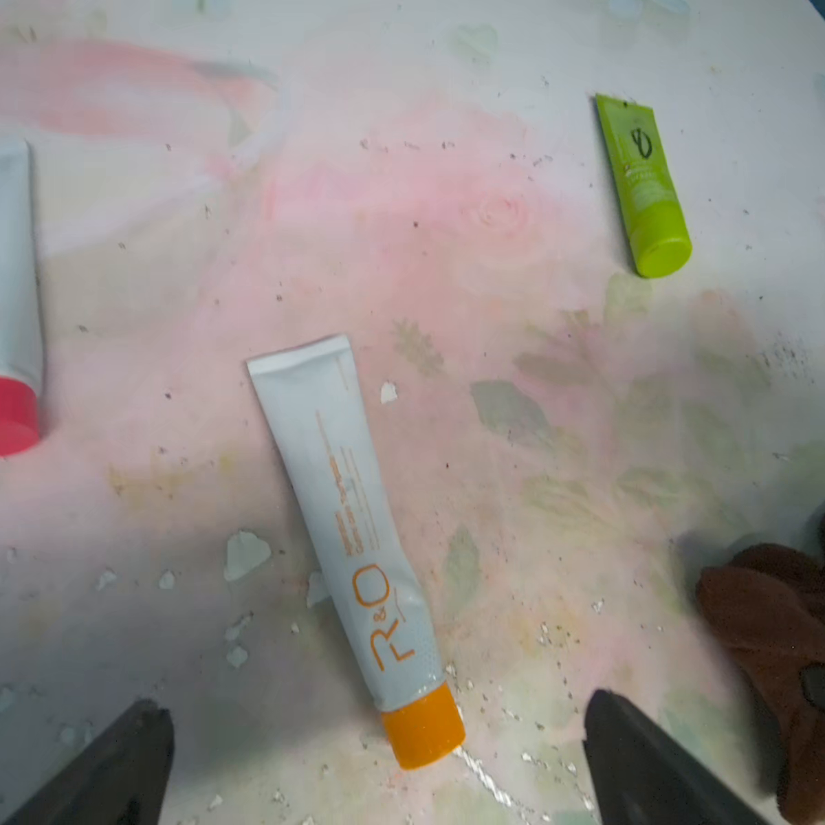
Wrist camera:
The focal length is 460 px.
> Pick the nearer of the white toothpaste tube and the orange cap.
a. the orange cap b. the white toothpaste tube
a
> Determine the physical width of the orange cap.
a. 8.7 centimeters b. 4.9 centimeters c. 2.7 centimeters
c
